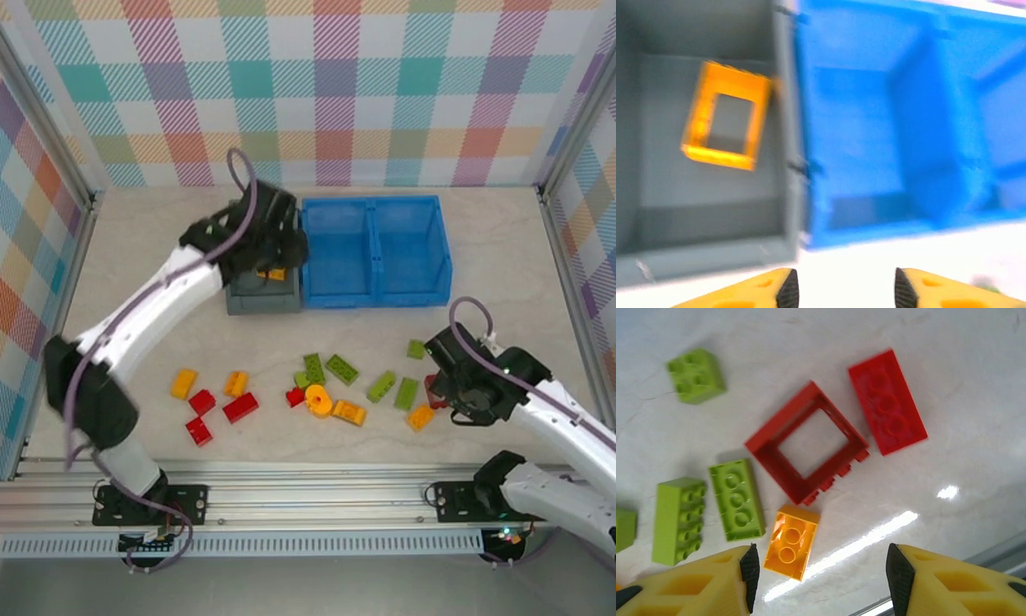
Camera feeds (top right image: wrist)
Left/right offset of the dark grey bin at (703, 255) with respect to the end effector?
Left: 11.7cm

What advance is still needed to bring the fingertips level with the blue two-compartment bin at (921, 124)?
25.0cm

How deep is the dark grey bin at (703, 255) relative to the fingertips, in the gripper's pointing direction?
11.3cm

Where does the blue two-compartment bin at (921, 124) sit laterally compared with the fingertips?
Right: 8.8cm

